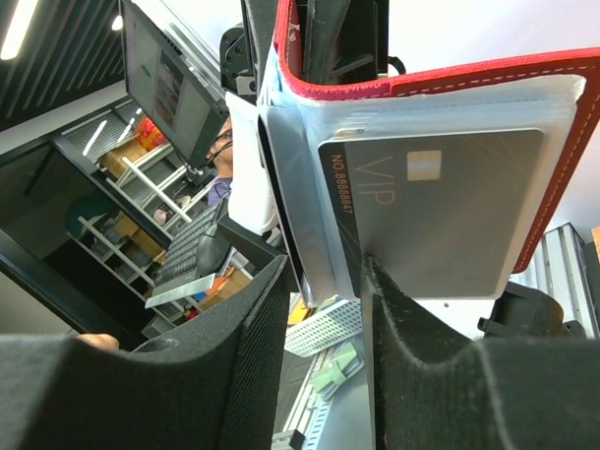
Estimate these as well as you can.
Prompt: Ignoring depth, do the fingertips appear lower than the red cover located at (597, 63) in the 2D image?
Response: Yes.

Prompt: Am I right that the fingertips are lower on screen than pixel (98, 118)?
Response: Yes.

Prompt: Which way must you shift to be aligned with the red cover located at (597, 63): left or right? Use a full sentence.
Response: In this image, the red cover located at (597, 63) sits on the gripper's right.

